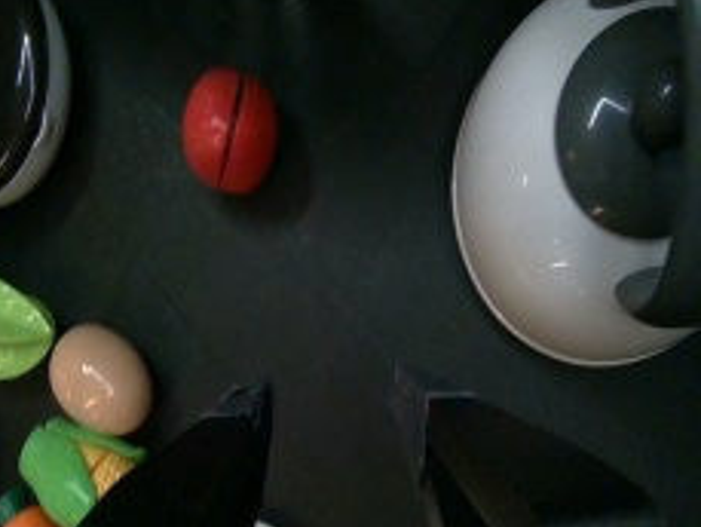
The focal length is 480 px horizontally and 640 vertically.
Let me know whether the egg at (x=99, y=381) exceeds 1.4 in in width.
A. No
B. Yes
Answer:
B
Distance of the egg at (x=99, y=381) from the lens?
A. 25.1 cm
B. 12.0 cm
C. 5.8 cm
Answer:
A
